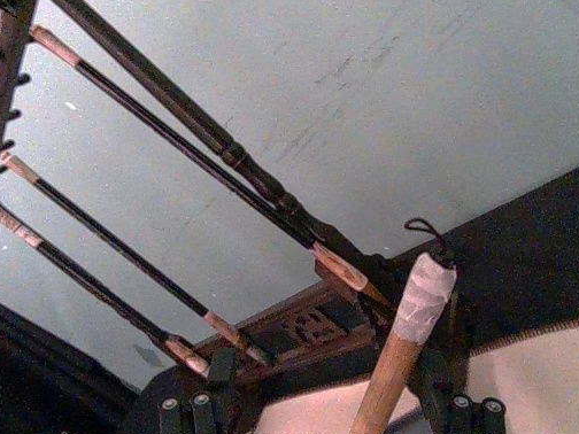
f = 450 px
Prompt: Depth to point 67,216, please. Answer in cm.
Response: 67.1 centimetres

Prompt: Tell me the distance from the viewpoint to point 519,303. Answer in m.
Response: 0.291 metres

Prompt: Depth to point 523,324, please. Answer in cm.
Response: 27.7 centimetres

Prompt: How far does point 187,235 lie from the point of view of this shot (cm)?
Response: 59.7 centimetres

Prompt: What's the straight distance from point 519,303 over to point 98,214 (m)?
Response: 0.544 metres

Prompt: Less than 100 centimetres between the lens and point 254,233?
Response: Yes

